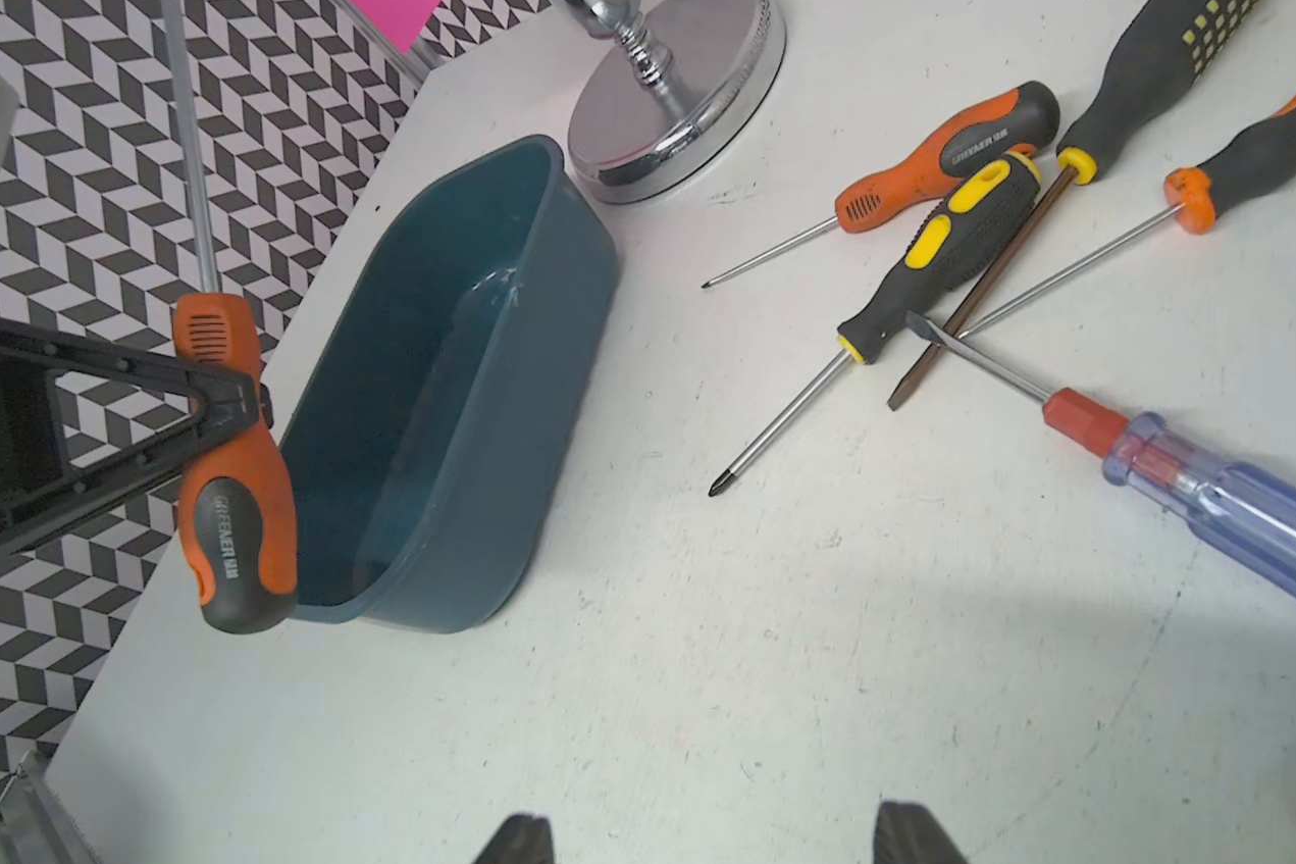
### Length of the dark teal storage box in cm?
23.2

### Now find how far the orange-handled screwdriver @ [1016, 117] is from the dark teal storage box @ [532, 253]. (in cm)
19.1

